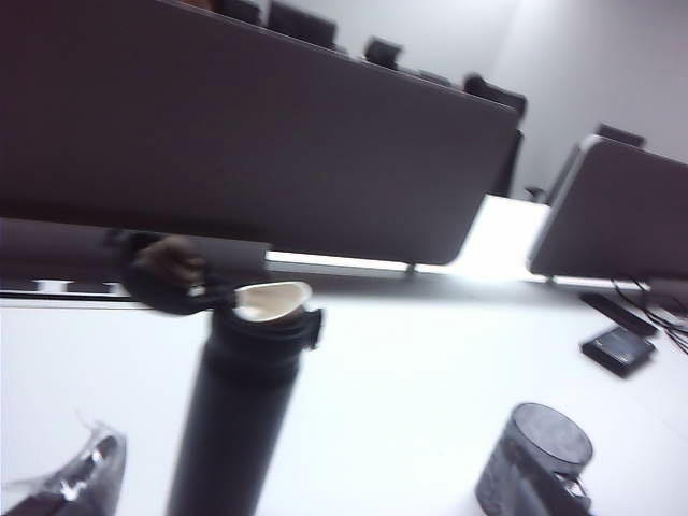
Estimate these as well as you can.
Question: camera to the pale beige spout @ x=271, y=300 distance pls
1. 63.2 cm 2. 30.2 cm 3. 14.4 cm
Answer: 2

Question: What depth does the camera see the point at x=177, y=33 at?
1. 31.8 cm 2. 58.5 cm 3. 107.7 cm
Answer: 2

Question: Given the point at x=302, y=243 and the point at x=646, y=287, return the one closer to the camera.
1. the point at x=646, y=287 2. the point at x=302, y=243
Answer: 2

Question: Of the point at x=29, y=289 and the point at x=613, y=401, which has the smaller depth?
1. the point at x=29, y=289 2. the point at x=613, y=401
Answer: 1

